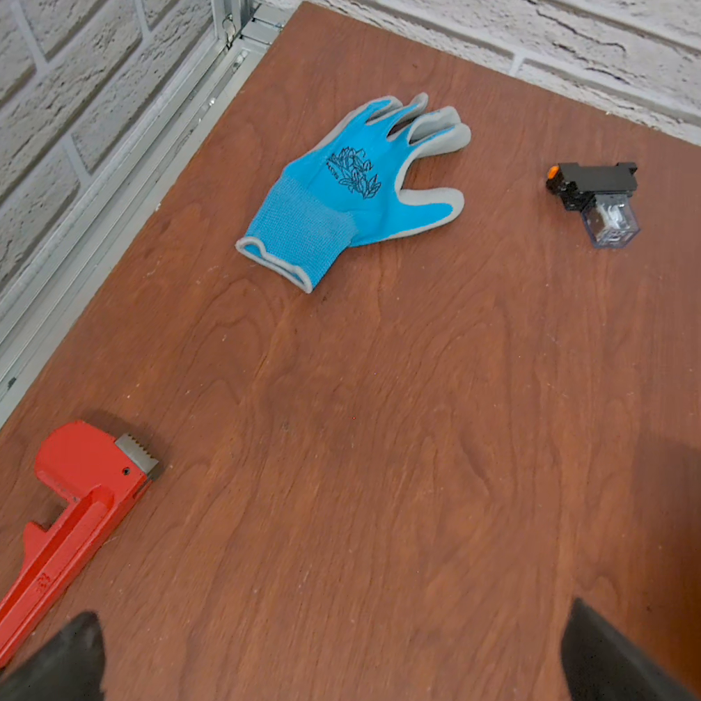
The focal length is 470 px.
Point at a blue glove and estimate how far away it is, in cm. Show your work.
Location: (335, 202)
Opposite edges: (326, 136), (379, 241)
Apparent size = √((379 − 326)² + (241 − 136)²) = 118 px
True size ≈ 9.4 cm
Depth = focal length × true size / apparent size = 470 × 9.4 / 118 = 37.4 cm
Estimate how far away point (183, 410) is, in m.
0.30
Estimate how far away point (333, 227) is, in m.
0.34
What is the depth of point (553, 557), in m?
0.28
